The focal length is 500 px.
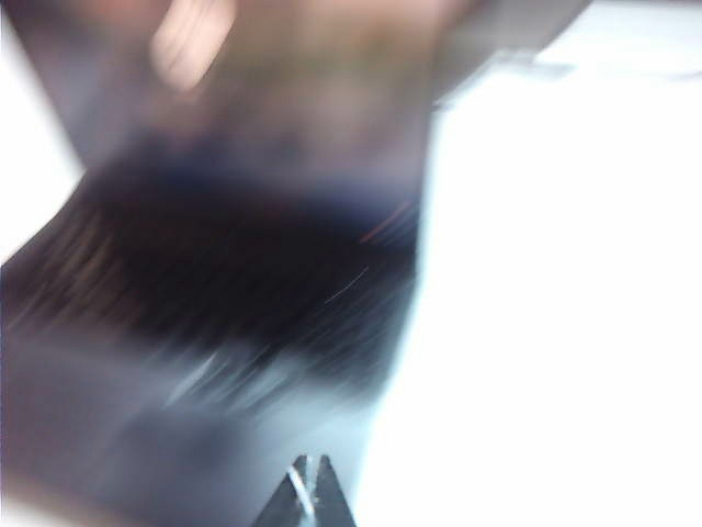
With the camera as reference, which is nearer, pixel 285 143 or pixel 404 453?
pixel 404 453

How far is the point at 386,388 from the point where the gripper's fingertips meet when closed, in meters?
0.242

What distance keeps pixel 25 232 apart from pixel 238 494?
36.4cm

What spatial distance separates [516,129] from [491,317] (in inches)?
10.45

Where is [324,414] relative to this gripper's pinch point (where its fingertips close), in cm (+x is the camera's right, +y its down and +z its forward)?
(-1.3, 6.1, 22.7)

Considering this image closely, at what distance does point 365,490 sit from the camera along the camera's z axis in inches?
11.69

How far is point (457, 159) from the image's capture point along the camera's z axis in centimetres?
52.7

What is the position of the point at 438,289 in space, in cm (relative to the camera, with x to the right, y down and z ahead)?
(6.7, 2.3, 41.2)

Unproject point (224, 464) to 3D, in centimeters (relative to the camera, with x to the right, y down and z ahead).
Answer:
(-8.1, 12.3, 30.5)

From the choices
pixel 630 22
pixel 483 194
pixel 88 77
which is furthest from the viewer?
pixel 630 22

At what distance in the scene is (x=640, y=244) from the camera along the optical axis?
432 mm

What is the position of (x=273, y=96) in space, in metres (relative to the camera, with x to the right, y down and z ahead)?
(-0.057, -0.112, 0.339)

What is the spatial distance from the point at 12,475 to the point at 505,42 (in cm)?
67.7

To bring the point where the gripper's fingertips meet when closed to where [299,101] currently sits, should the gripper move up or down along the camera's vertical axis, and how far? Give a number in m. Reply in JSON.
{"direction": "up", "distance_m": 0.145}

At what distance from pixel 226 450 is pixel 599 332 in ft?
0.913

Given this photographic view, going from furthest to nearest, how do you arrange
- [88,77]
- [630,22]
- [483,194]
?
1. [630,22]
2. [483,194]
3. [88,77]

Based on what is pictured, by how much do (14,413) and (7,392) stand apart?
2.0 centimetres

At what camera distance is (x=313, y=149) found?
361mm

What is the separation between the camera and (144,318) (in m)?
0.383

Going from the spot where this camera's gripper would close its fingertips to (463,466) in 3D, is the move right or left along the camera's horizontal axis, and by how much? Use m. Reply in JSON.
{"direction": "right", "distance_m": 0.076}

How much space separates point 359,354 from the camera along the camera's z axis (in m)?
0.350

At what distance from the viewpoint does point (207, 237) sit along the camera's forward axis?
0.437 meters

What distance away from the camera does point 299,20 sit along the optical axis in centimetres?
29.7

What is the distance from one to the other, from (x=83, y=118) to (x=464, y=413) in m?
0.375

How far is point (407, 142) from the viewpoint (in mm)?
333

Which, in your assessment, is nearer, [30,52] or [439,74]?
[439,74]

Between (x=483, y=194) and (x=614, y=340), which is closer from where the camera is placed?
(x=614, y=340)
